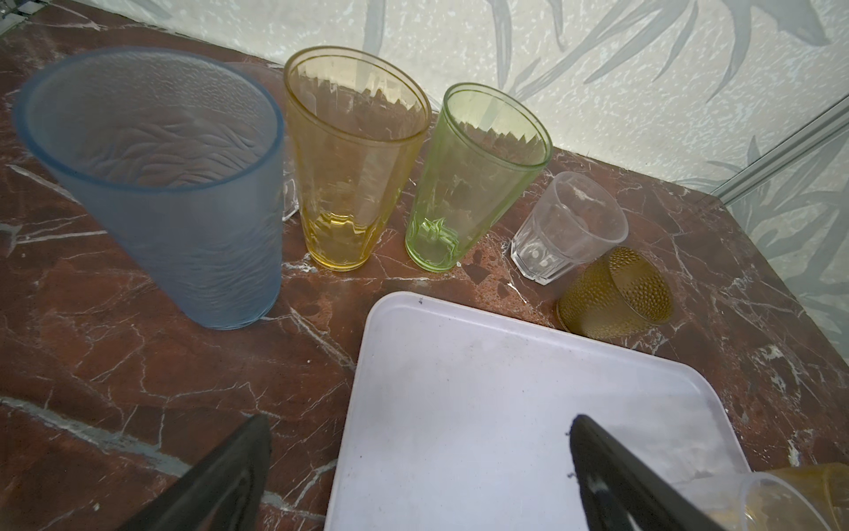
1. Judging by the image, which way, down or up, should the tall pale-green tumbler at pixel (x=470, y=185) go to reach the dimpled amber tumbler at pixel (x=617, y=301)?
down
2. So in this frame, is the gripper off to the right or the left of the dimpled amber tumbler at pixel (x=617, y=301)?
left
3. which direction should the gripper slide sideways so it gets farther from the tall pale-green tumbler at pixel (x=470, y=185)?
left
